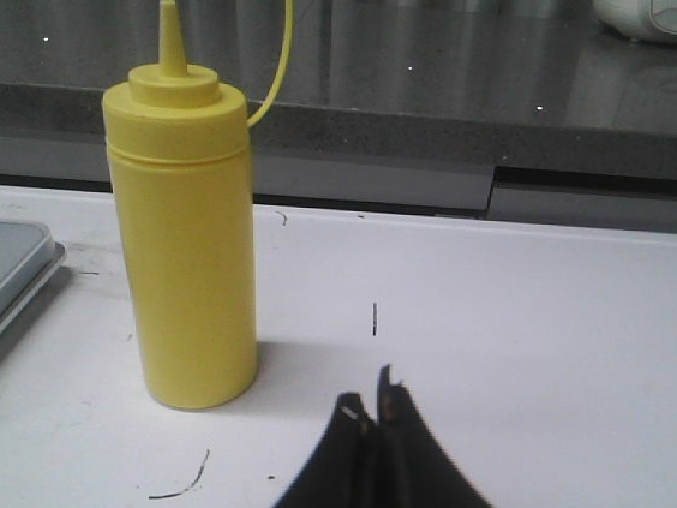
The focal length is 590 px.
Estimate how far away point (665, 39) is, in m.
0.843
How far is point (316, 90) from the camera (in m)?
0.537
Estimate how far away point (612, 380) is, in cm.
37.0
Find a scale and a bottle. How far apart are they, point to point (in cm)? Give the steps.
Scale: pixel (13, 270), depth ≈ 35.9 cm
Bottle: pixel (189, 234), depth ≈ 26.5 cm
Gap in the image plane ≈ 13.3 cm
Depth gap = 35.9 - 26.5 = 9.4 cm
Straight-line distance = √(gap in the image plane² + depth gap²) = √(13.3² + 9.4²) = 16.3 cm
